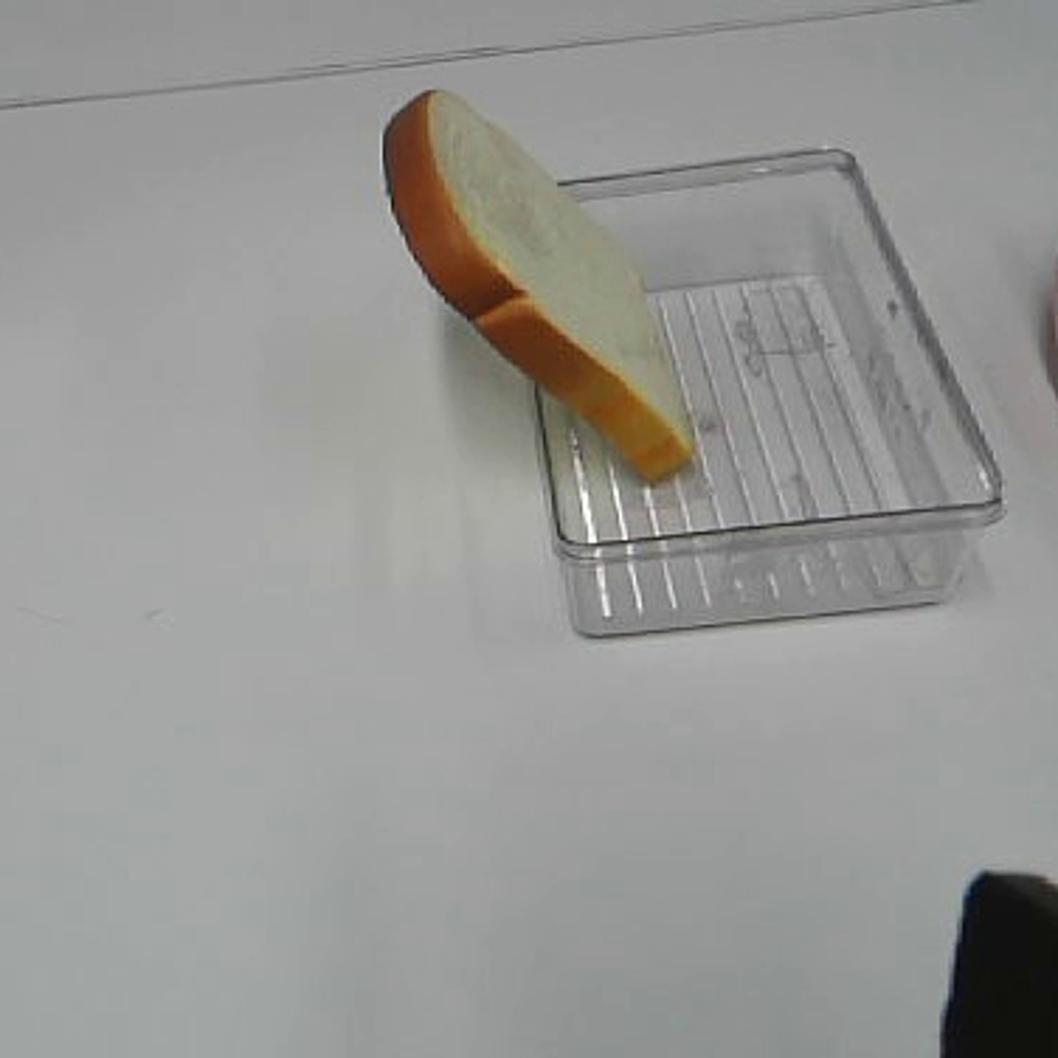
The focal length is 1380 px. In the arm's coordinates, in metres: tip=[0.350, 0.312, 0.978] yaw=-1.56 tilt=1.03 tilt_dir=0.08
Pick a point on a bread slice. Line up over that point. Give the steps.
Bread slice: pixel (502, 240)
Going straight down, the gripper lands: below the image
Error right in the image ≈ 0.019 m
Error up in the image ≈ 0.308 m
Image right, in the arm's axes = (cos(yaw), sin(yaw)) = (cos(-1.56), sin(-1.56)) = (0.011, -1.000)
Image up, in the arm's axes = (-sin(yaw), cos(yaw)) = (1.000, 0.011)
Move = error right × image right + error up × image up = 0.019 × (0.011, -1.000) + 0.308 × (1.000, 0.011) = (0.308, -0.016) m
Target = tip + move = (0.350, 0.312) + (0.308, -0.016) = (0.658, 0.296) m
Length of the move = √(0.308² + (-0.016)²) = 0.308 m
Lined up before moving (within 0.02 m)? 0.308 ≥ 0.02, so no
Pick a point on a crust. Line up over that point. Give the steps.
Crust: pixel (476, 288)
Going straight down, the gripper lands: below the image
Error right in the image ≈ 0.011 m
Error up in the image ≈ 0.289 m
Image right, in the arm's axes = (cos(yaw), sin(yaw)) = (cos(-1.56), sin(-1.56)) = (0.011, -1.000)
Image up, in the arm's axes = (-sin(yaw), cos(yaw)) = (1.000, 0.011)
Move = error right × image right + error up × image up = 0.011 × (0.011, -1.000) + 0.289 × (1.000, 0.011) = (0.289, -0.008) m
Target = tip + move = (0.350, 0.312) + (0.289, -0.008) = (0.639, 0.304) m
Length of the move = √(0.289² + (-0.008)²) = 0.289 m
Lined up before moving (within 0.02 m)? 0.289 ≥ 0.02, so no
